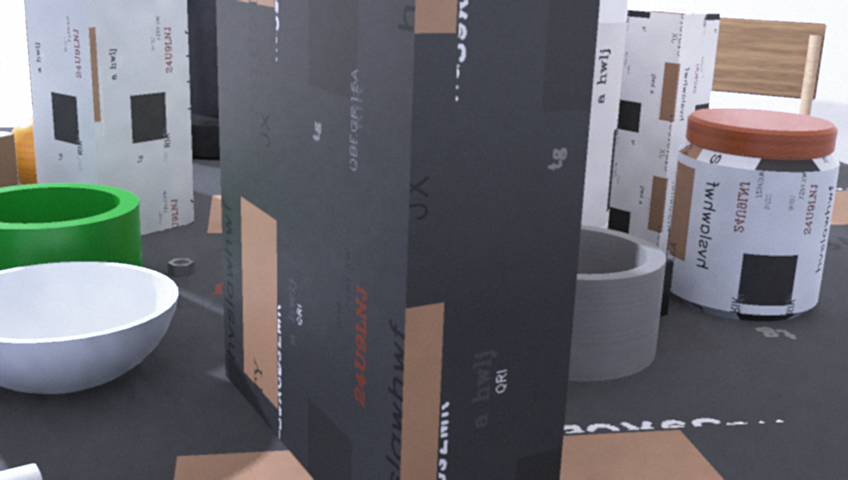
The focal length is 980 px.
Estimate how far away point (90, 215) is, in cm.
55.1
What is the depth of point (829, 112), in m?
2.713
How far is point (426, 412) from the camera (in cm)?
28.3
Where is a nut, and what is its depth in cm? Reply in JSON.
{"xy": [181, 267], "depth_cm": 55.3}
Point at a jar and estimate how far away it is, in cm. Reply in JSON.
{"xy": [752, 212], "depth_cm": 49.7}
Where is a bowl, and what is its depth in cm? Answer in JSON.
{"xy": [76, 312], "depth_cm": 45.9}
